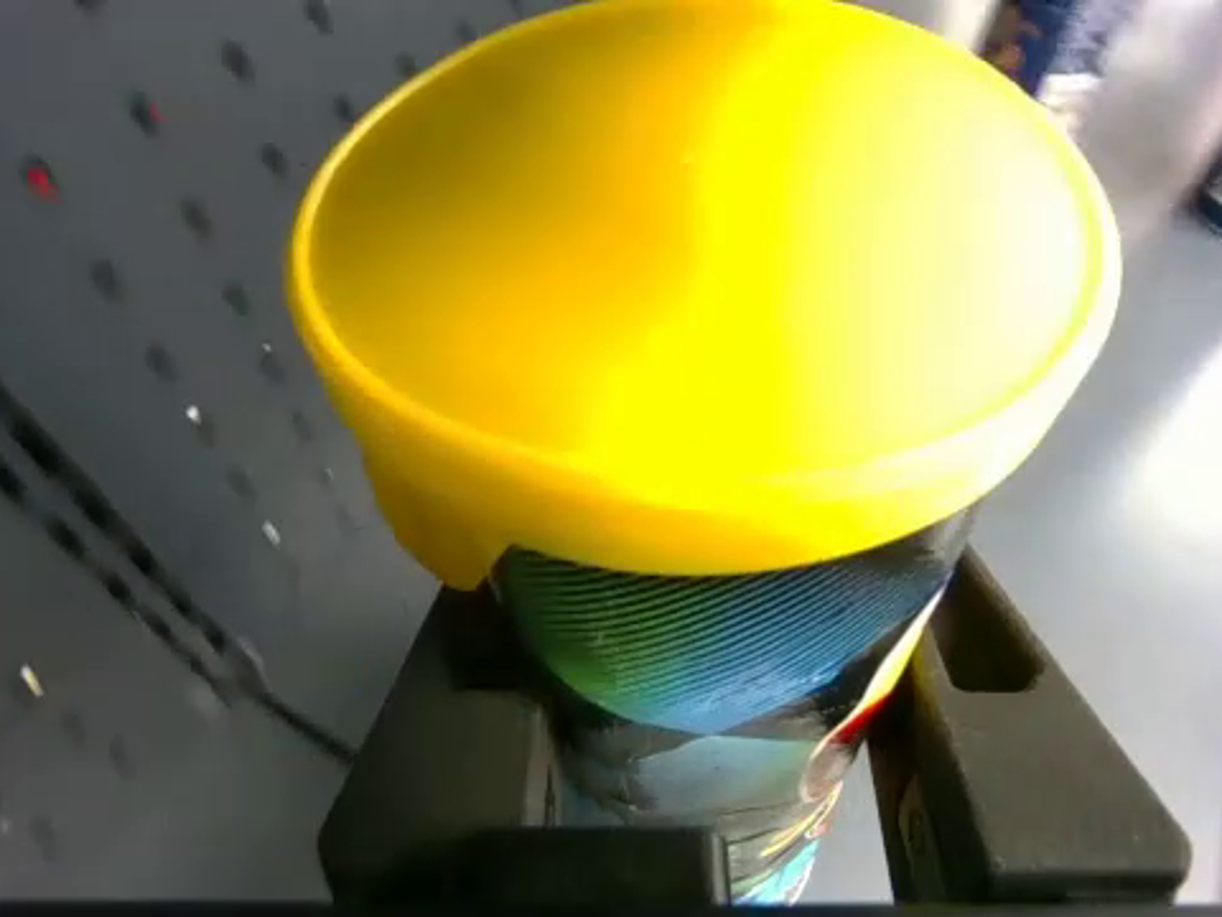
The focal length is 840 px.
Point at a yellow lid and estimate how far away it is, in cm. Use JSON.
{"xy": [703, 271], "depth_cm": 6.3}
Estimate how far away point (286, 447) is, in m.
0.25
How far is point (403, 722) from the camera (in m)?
0.08
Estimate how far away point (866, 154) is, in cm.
7.0
